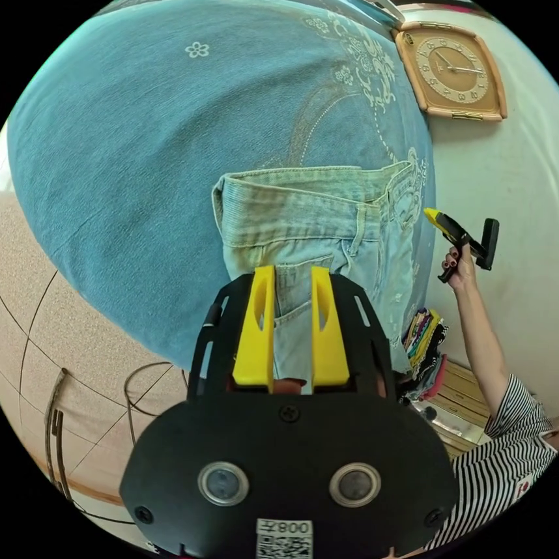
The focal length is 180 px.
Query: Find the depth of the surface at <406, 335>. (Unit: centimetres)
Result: approximately 116.3 centimetres
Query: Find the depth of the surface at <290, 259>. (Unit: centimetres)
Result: approximately 23.2 centimetres
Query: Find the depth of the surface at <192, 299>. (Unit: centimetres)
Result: approximately 19.7 centimetres
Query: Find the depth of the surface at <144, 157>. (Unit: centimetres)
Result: approximately 11.9 centimetres
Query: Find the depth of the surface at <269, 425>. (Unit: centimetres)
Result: approximately 4.5 centimetres
